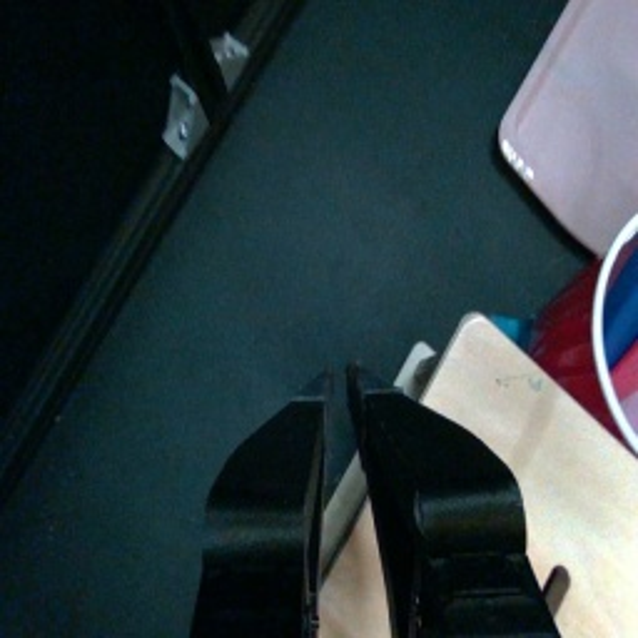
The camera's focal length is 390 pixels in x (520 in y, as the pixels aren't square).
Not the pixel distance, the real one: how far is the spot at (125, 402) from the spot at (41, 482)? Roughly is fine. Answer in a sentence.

A string stretched from the spot at (125, 402) to the spot at (41, 482) would measure 8 centimetres.

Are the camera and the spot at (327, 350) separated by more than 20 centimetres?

Yes.

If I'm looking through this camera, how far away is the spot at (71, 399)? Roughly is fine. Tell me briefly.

The depth of the spot at (71, 399) is 30 centimetres.

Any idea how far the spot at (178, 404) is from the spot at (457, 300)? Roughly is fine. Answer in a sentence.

Measured in 3D, the distance from the spot at (178, 404) to the spot at (457, 300) is 23 centimetres.

